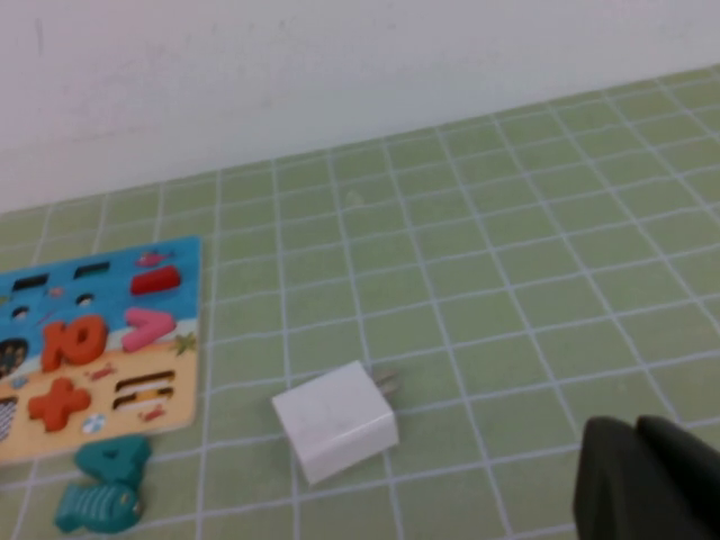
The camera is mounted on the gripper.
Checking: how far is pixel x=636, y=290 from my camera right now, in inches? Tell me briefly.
That's 16.1 inches.

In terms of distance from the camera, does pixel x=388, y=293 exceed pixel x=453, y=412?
Yes.

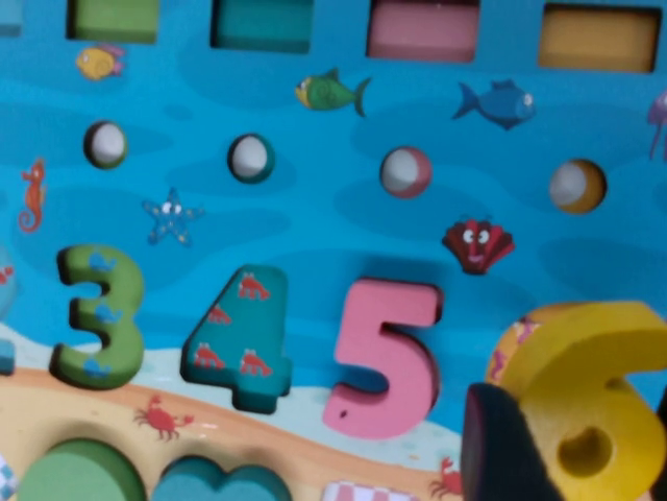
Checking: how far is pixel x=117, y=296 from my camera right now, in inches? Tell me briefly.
That's 6.8 inches.

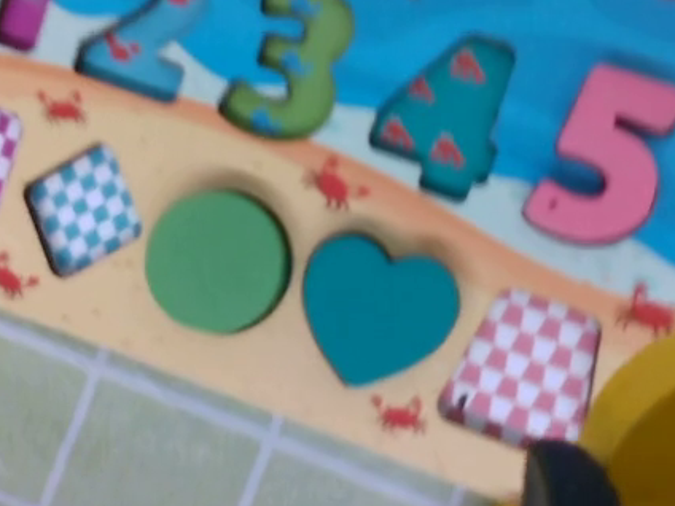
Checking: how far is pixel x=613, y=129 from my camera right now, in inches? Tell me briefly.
That's 9.0 inches.

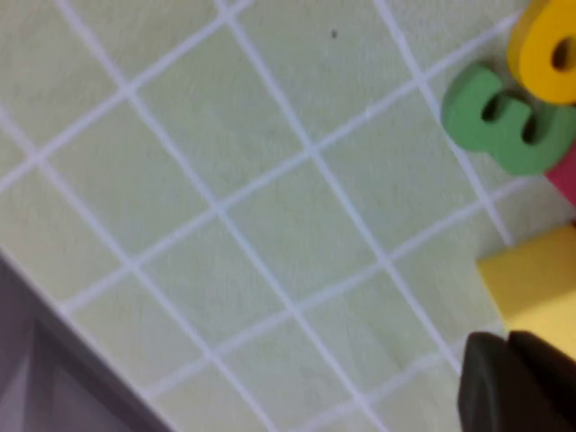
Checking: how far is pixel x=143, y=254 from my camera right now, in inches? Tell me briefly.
That's 7.9 inches.

